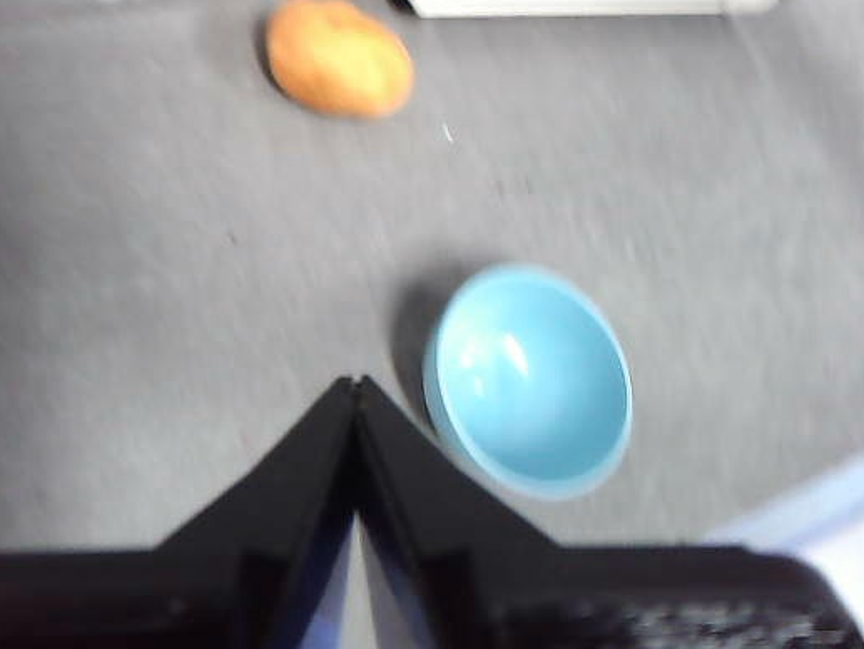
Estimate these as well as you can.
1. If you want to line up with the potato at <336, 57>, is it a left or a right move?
left
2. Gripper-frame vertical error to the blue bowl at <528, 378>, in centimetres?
16.0 cm down
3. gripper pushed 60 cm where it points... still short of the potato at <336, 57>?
no
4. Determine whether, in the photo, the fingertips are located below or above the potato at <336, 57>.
below
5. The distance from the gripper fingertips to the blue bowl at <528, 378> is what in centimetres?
34.9 cm
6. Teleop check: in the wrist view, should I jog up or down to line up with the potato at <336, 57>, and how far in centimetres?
2.1 cm up
